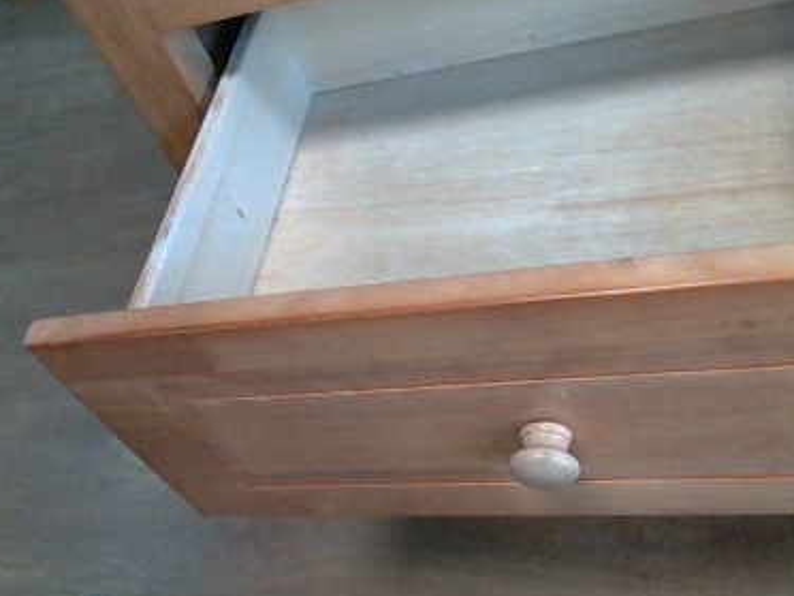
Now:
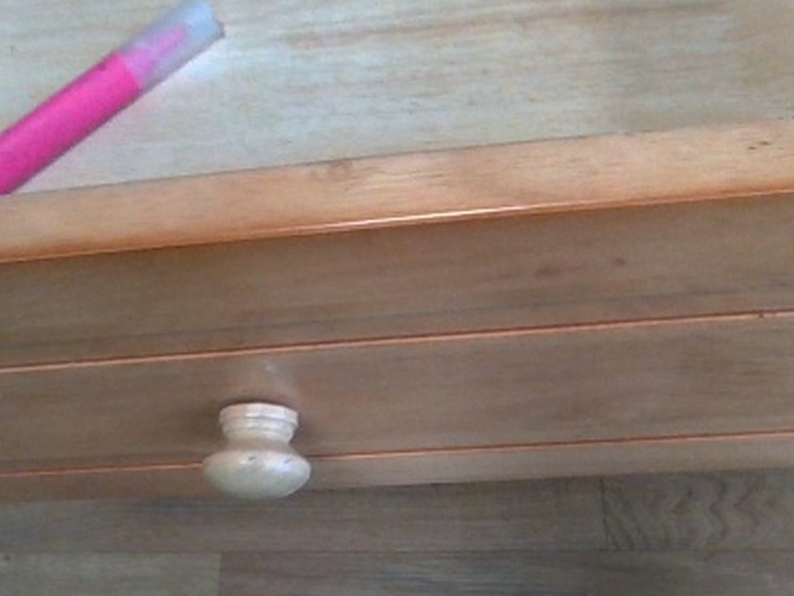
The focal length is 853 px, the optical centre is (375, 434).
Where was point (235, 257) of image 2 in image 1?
[562, 311]
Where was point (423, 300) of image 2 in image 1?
[668, 343]
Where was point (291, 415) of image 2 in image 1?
[568, 433]
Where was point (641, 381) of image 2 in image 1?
out of view
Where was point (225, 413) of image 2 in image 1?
[524, 429]
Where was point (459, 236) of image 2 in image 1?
[694, 298]
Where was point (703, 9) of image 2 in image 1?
out of view
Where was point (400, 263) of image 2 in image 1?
[657, 316]
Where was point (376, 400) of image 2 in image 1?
[627, 425]
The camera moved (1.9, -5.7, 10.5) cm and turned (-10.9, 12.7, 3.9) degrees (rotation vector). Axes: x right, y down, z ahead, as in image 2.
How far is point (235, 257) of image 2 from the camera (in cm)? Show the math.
In image 1: (562, 311)
Lens distortion: small
With the camera's turn undone = (562, 311) rotated by (10.9, -12.7, -3.9) degrees = (359, 136)
Disparity in x = 359 − 235 = 124 px
Pixels from centre = 359 − 375 = -16 px
Depth = (focal length × move right − pixels from centre × move ahead) ÷ disparity = (853 × 1.9 − (-16) × 10.5) ÷ 124 = (1620.7 − (-168)) ÷ 124 = 1788.7 ÷ 124 = 14.4 cm
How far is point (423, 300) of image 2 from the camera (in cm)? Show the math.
In image 1: (668, 343)
Lens distortion: small
With the camera's turn undone = (668, 343) rotated by (10.9, -12.7, -3.9) degrees = (463, 168)
Disparity in y = 168 − 300 = -132 px
Pixels from centre = 168 − 434 = -266 px
Depth = (focal length × move down − pixels from centre × move ahead) ÷ disparity = (853 × (-5.7) − (-266) × 10.5) ÷ (-132) = (-4862.1 − (-2793)) ÷ (-132) = -2069.1 ÷ (-132) = 15.7 cm
